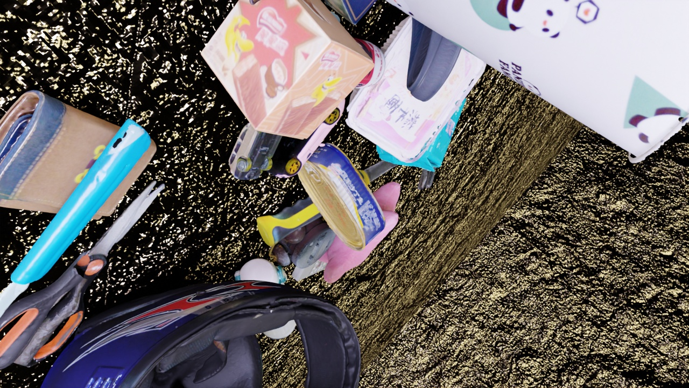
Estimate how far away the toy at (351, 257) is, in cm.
83.3
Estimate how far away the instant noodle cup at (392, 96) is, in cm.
63.6
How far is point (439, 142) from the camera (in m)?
0.689
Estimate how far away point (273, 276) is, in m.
0.757
